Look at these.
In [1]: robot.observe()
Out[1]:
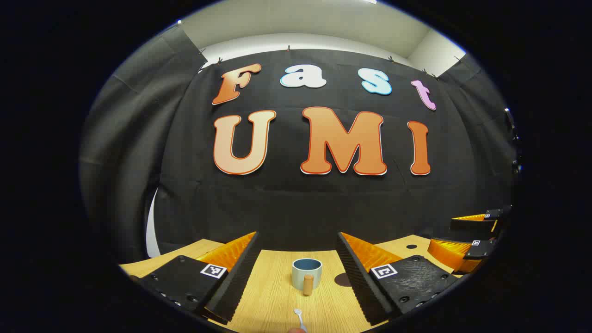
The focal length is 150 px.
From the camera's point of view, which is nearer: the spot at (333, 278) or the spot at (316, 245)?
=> Should be the spot at (333, 278).
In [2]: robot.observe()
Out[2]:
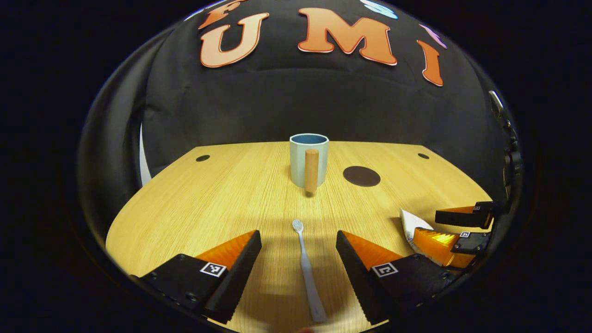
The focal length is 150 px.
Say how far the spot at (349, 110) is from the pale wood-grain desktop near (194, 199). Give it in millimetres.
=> It's about 522 mm.
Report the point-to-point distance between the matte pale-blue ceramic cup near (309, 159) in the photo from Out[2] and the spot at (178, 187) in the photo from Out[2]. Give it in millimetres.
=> Roughly 342 mm in a straight line.
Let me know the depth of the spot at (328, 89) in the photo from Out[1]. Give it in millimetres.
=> Around 563 mm.
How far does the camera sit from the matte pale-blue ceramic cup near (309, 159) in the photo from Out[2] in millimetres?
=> Somewhere near 231 mm.
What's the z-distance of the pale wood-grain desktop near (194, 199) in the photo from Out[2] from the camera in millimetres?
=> Somewhere near 266 mm.
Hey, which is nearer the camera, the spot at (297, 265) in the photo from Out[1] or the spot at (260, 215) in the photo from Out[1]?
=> The spot at (297, 265) in the photo from Out[1] is nearer the lens.
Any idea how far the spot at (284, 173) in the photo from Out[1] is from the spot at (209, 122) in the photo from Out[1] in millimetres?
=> About 455 mm, straight-line.
